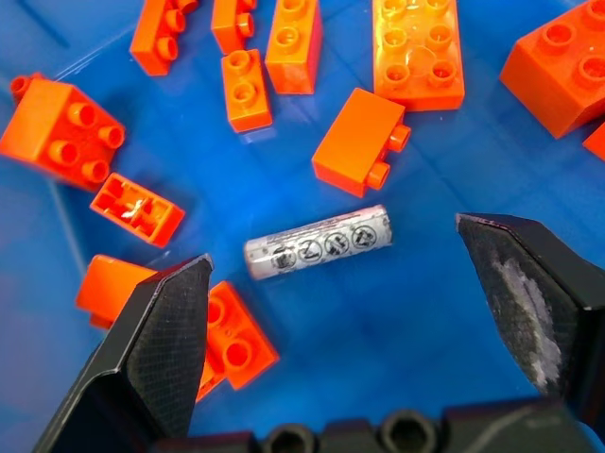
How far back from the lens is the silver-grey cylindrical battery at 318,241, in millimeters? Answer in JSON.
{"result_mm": 123}
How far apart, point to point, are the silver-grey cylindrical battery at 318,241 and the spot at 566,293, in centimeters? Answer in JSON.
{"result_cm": 7.3}
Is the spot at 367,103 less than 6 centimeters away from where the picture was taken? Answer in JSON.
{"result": false}
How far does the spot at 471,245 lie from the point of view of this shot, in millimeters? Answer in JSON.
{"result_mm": 96}
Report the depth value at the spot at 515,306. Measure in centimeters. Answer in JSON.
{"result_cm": 7.7}
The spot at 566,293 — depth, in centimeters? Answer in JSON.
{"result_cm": 6.1}
